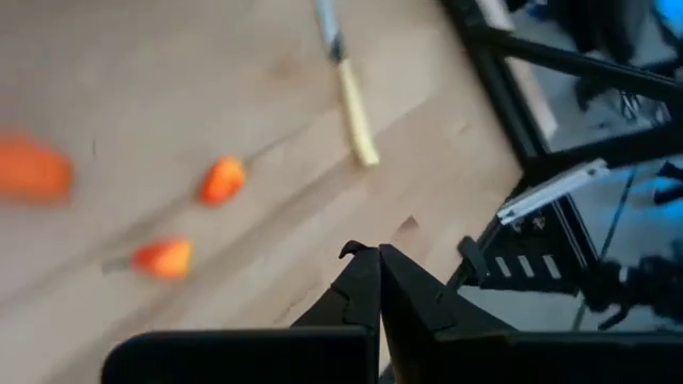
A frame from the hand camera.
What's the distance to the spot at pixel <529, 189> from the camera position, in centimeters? Approx. 54.3 cm
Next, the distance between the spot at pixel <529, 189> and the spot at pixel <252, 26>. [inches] Approx. 18.3 in
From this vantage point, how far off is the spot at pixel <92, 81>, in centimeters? Approx. 23.1 cm
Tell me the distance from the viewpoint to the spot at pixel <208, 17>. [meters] Approx. 0.285 m
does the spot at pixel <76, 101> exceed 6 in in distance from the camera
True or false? True
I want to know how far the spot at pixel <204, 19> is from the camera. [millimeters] Approx. 283 mm
